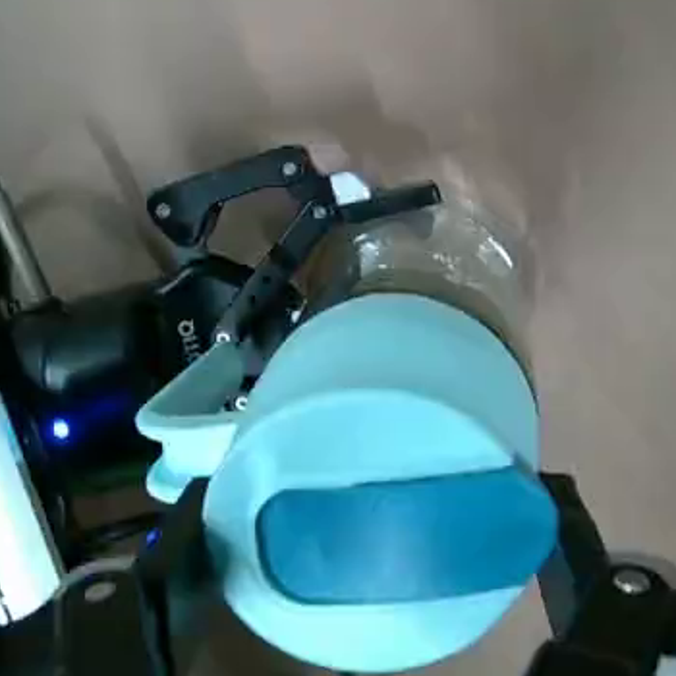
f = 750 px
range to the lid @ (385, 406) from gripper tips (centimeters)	4.3
